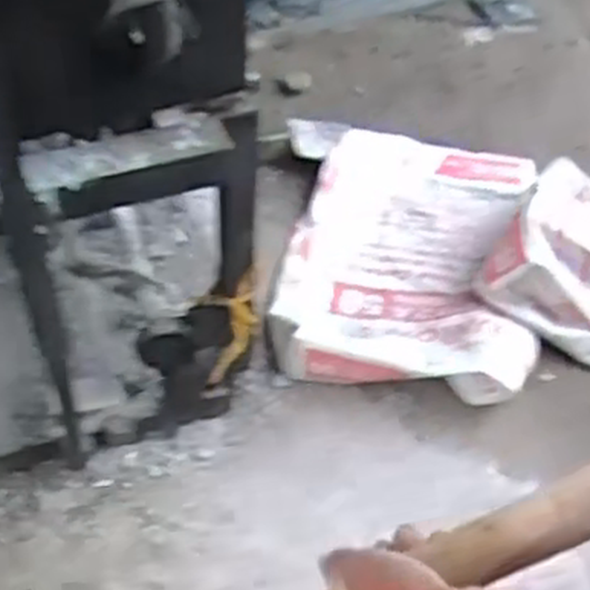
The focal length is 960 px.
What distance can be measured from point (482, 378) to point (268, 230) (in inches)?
19.66

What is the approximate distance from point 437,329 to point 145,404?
0.524 m

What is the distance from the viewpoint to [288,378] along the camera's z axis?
1666mm

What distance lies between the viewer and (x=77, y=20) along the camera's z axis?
1020 millimetres

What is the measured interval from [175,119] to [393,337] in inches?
24.25

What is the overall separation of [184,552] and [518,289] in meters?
0.715

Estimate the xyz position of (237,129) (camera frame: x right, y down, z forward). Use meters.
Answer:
(-0.075, -0.210, 1.216)

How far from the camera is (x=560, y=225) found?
177.3 centimetres

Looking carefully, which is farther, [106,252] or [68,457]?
[106,252]

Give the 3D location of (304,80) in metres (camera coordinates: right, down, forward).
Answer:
(0.018, -0.498, 2.240)

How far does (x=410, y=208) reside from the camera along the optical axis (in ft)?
6.464

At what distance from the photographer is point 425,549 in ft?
1.837

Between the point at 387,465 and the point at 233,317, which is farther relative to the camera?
the point at 387,465

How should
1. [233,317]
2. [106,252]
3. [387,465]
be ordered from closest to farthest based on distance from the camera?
[233,317], [387,465], [106,252]

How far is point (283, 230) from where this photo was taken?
1.854 m

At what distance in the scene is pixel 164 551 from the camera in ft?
4.843

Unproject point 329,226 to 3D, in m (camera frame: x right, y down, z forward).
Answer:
(0.063, -0.133, 1.891)

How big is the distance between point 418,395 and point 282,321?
0.899 feet

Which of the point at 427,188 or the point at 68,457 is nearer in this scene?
the point at 68,457

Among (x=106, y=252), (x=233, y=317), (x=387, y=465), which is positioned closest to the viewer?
(x=233, y=317)

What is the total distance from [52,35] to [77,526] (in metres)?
0.799

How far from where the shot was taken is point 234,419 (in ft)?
5.312

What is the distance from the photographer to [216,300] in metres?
1.390
